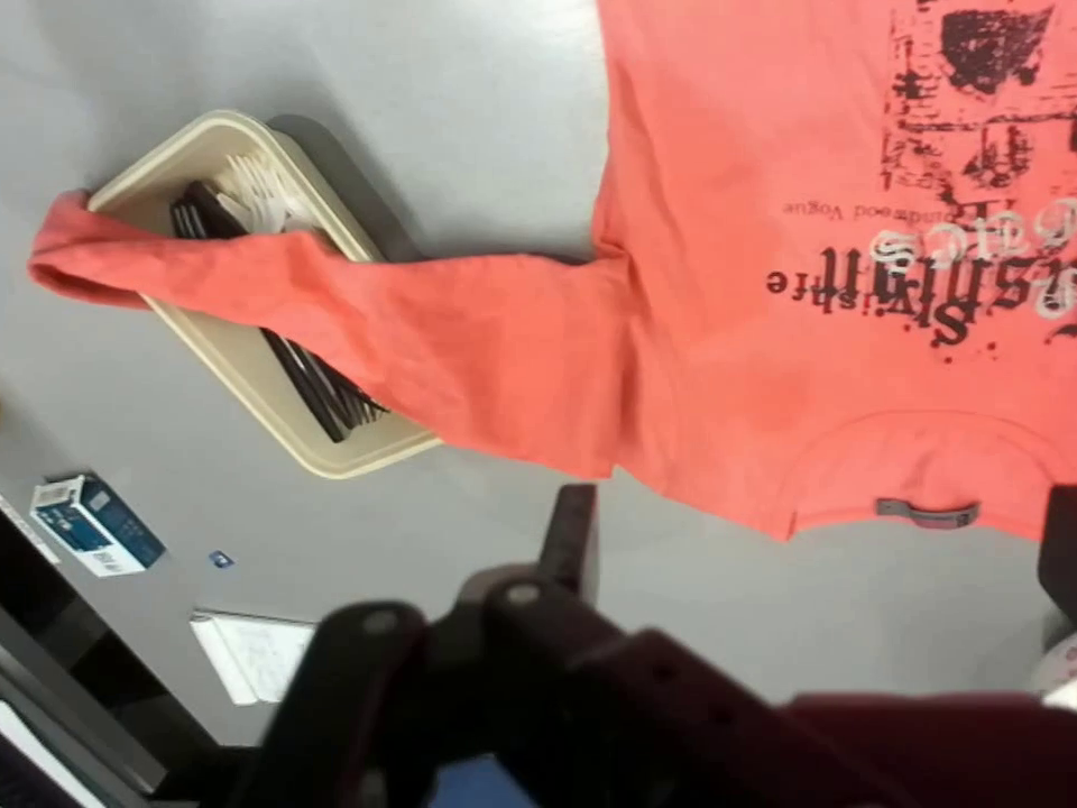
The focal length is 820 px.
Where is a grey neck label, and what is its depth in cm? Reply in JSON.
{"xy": [926, 517], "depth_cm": 53.9}
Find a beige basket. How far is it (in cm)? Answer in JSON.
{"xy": [246, 365], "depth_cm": 54.5}
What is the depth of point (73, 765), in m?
1.087
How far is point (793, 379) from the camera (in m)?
0.493
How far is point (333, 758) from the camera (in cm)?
8.5
